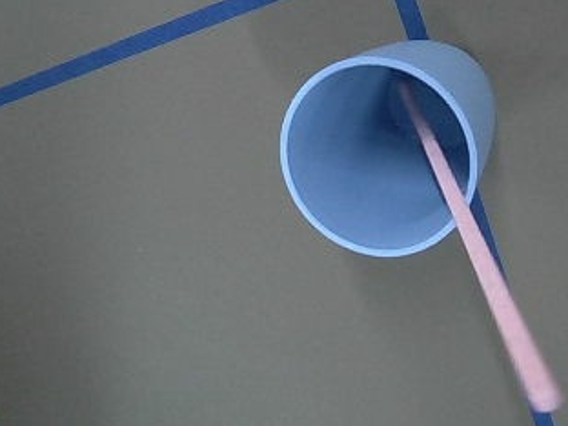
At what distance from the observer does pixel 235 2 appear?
0.432 m

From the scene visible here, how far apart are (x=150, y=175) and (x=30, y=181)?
0.088 m

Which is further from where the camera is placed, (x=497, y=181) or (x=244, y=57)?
(x=244, y=57)

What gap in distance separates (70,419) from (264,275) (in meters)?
0.203

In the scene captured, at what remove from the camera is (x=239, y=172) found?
0.467 metres

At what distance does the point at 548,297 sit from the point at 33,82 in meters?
0.316

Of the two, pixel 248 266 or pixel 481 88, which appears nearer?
pixel 481 88

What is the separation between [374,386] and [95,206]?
19.8 centimetres

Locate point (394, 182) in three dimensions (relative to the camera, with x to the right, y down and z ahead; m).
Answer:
(0.051, -0.014, 0.384)

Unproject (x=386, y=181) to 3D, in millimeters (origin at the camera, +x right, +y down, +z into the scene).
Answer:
(47, -15, 382)

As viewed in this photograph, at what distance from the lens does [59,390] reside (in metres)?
0.587

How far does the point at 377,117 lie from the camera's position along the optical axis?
0.406 metres

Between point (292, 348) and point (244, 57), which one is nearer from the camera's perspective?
point (244, 57)

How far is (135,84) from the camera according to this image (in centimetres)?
47.5

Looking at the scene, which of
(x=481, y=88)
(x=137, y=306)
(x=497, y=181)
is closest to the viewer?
(x=481, y=88)

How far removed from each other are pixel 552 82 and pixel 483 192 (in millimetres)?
64

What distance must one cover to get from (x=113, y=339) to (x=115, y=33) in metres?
0.198

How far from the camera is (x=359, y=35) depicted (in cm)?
41.1

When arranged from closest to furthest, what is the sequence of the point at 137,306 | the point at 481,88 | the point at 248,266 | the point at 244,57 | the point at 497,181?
the point at 481,88 < the point at 497,181 < the point at 244,57 < the point at 248,266 < the point at 137,306

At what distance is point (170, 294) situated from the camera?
20.40 inches

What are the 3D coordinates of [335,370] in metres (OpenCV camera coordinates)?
(0.030, 0.091, 0.488)

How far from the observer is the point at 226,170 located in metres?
0.470

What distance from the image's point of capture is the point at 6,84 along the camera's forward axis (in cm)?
51.3
